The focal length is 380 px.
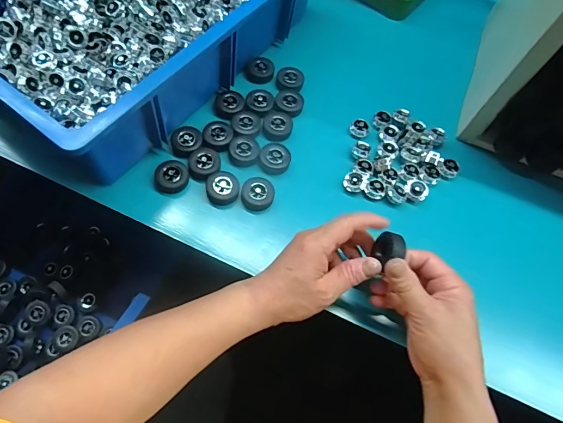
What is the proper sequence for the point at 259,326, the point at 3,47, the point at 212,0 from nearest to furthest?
the point at 259,326 < the point at 3,47 < the point at 212,0

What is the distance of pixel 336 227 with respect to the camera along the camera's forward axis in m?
0.346

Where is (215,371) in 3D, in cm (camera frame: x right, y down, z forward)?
(-9.3, 22.4, 53.9)

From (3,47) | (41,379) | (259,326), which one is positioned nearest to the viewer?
(41,379)

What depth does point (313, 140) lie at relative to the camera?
1.633 ft

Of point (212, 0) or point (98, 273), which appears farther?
point (98, 273)

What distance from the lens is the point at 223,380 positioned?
537 millimetres

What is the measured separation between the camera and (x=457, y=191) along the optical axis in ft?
1.688

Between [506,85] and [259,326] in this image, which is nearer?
[259,326]

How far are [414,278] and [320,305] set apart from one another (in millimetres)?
87

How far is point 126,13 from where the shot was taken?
50.1 centimetres

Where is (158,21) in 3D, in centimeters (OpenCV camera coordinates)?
(-16.8, -25.9, 49.6)

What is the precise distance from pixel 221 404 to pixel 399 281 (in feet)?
1.090

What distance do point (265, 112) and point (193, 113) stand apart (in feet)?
0.312

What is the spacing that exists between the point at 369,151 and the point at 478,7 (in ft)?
1.672

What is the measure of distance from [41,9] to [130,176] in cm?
26.0

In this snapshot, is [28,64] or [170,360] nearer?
[170,360]

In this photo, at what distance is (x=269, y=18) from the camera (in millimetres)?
501

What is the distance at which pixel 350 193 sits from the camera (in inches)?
18.16

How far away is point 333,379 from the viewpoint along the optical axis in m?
0.521

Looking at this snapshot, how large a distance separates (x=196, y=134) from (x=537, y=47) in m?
0.377

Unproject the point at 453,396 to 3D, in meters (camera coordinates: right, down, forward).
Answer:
(0.135, 0.145, 0.316)

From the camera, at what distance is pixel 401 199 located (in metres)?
0.457
